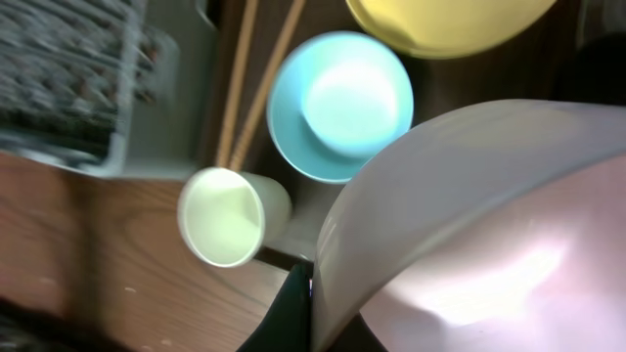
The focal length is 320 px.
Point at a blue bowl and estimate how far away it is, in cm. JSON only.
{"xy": [337, 49], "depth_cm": 27.2}
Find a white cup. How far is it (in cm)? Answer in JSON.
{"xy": [233, 203], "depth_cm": 30.9}
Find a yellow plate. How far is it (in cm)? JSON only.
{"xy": [433, 28], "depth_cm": 27.9}
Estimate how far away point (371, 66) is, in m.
0.28
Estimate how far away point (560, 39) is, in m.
0.25
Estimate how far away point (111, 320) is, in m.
0.41
